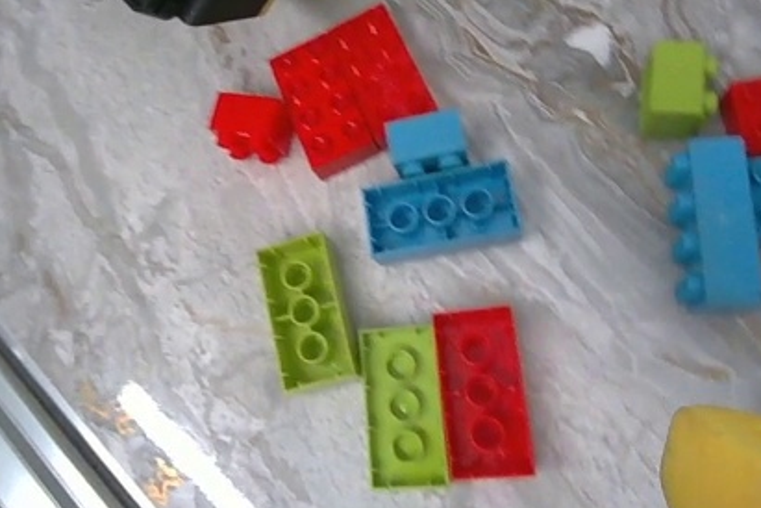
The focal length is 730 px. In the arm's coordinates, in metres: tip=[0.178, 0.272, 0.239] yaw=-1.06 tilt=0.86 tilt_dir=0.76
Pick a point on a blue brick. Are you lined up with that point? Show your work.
Blue brick: at (711, 210)
Going straight down, the gripper lands at: (469, 455)
Error right in the image: about 0.099 m
Error up in the image: about 0.084 m
Image right, in the arm's axes = (cos(yaw), sin(yaw)) = (cos(-1.06), sin(-1.06)) = (0.489, -0.872)
Image up, in the arm's axes = (-sin(yaw), cos(yaw)) = (0.872, 0.489)
Move = error right * image right + error up * image up = 0.099 * (0.489, -0.872) + 0.084 * (0.872, 0.489) = (0.122, -0.045) m
Goal = tip + move = (0.178, 0.272) + (0.122, -0.045) = (0.300, 0.227) m
Length of the move = sqrt(0.122^2 + (-0.045)^2) = 0.130 m
Lined up (within 0.02 m)? 0.130 >= 0.02, so no
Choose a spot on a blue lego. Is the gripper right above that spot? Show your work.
Blue lego: at (456, 210)
Going straight down, the gripper lands at: (469, 455)
Error right in the image: about 0.004 m
Error up in the image: about 0.097 m
Image right, in the arm's axes = (cos(yaw), sin(yaw)) = (cos(-1.06), sin(-1.06)) = (0.489, -0.872)
Image up, in the arm's axes = (-sin(yaw), cos(yaw)) = (0.872, 0.489)
Move = error right * image right + error up * image up = 0.004 * (0.489, -0.872) + 0.097 * (0.872, 0.489) = (0.087, 0.044) m
Goal = tip + move = (0.178, 0.272) + (0.087, 0.044) = (0.265, 0.316) m
Length of the move = sqrt(0.087^2 + 0.044^2) = 0.097 m
Lined up (within 0.02 m)? 0.097 >= 0.02, so no
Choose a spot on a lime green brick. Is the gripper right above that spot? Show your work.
Lime green brick: at (304, 304)
Going straight down, the gripper lands at: (469, 455)
Error right in the image: about -0.065 m
Error up in the image: about 0.063 m
Image right, in the arm's axes = (cos(yaw), sin(yaw)) = (cos(-1.06), sin(-1.06)) = (0.489, -0.872)
Image up, in the arm's axes = (-sin(yaw), cos(yaw)) = (0.872, 0.489)
Move = error right * image right + error up * image up = -0.065 * (0.489, -0.872) + 0.063 * (0.872, 0.489) = (0.023, 0.087) m
Goal = tip + move = (0.178, 0.272) + (0.023, 0.087) = (0.201, 0.359) m
Length of the move = sqrt(0.023^2 + 0.087^2) = 0.090 m
Lined up (within 0.02 m)? 0.090 >= 0.02, so no
